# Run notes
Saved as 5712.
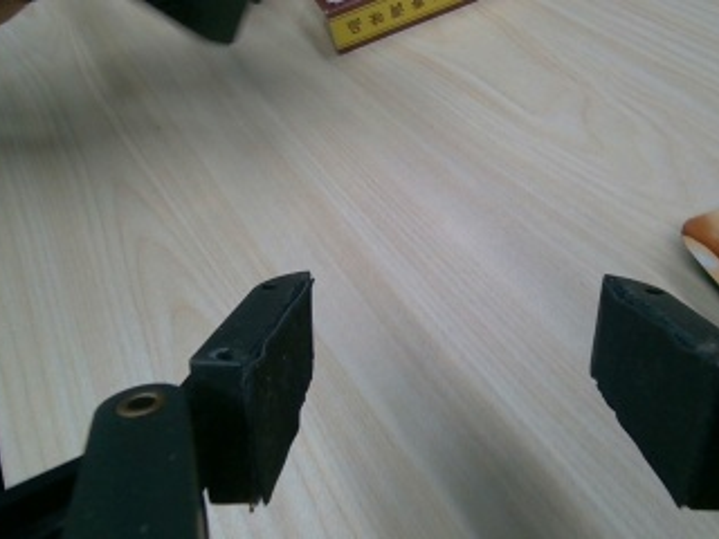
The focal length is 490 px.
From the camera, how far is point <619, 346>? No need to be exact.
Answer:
86 mm
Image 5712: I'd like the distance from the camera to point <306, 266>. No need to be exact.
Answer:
183 mm
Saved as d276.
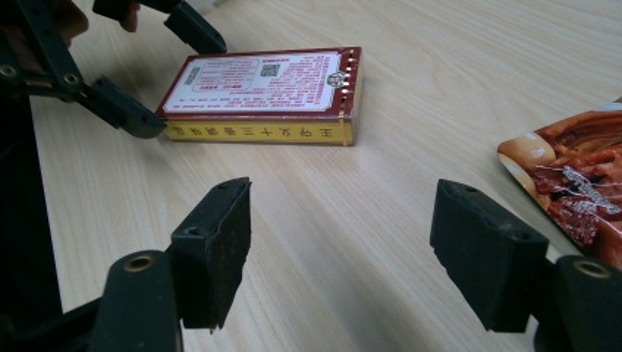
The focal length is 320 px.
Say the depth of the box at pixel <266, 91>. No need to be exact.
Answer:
186 mm
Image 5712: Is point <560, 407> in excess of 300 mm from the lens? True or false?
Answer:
False
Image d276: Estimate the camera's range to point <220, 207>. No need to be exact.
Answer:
79 mm
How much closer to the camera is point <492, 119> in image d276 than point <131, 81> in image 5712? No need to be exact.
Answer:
109 mm
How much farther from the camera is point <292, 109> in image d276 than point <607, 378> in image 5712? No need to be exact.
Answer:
85 mm
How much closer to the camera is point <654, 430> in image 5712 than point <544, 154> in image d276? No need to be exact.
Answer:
76 mm
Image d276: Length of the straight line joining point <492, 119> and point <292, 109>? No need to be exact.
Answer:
110 mm
